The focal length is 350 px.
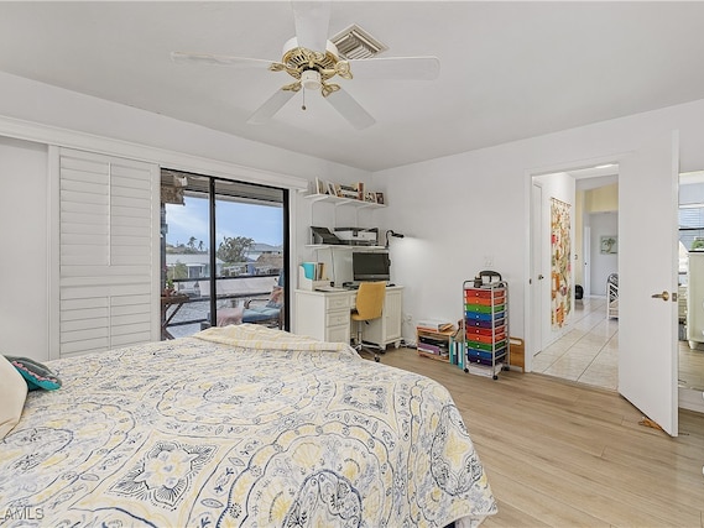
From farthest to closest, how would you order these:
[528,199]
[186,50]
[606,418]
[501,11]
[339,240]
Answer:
1. [339,240]
2. [528,199]
3. [606,418]
4. [186,50]
5. [501,11]

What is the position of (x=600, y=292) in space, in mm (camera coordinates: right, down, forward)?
(6488, 745, 9020)

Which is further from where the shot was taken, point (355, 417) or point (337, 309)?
point (337, 309)

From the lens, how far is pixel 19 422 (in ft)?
3.45

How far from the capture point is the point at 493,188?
382 cm

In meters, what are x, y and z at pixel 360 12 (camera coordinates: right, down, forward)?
(0.04, -1.22, 1.68)

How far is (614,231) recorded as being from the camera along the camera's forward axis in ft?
28.8

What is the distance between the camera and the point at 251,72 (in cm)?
223

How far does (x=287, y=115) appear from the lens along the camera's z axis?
9.73 ft

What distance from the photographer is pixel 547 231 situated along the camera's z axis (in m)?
4.49

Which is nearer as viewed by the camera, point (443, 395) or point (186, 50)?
point (443, 395)

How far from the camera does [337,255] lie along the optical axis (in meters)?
4.56

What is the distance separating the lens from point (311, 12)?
4.20 feet

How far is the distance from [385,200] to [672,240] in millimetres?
3166

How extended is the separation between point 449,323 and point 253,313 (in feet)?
7.54

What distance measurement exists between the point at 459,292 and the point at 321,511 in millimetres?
3588

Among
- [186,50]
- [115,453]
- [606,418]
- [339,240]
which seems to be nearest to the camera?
[115,453]

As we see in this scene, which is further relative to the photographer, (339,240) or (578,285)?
(578,285)

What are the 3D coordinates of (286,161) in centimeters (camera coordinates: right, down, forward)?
(-75, -117, 398)

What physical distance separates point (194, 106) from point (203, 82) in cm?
48

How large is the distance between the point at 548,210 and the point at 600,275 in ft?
19.8

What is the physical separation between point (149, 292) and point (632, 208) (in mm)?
3971

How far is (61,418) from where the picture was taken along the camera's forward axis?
3.52 feet
